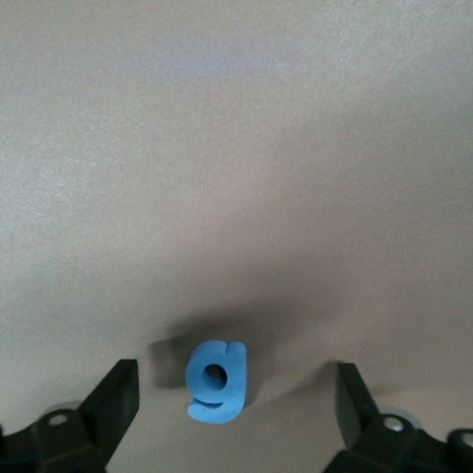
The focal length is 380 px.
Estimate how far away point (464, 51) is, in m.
0.124
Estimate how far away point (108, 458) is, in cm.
12.7
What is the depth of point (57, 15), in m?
0.129
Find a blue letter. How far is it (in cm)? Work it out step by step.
Position in the image: (217, 365)
Edge pixels: (216, 340), (216, 423)
Size in pixels = 423 - 340 = 83 px
Actual size ≈ 3.4 cm
Distance from the camera = focal length * actual size / size in pixels = 380 * 3.4 / 83 = 15.6 cm
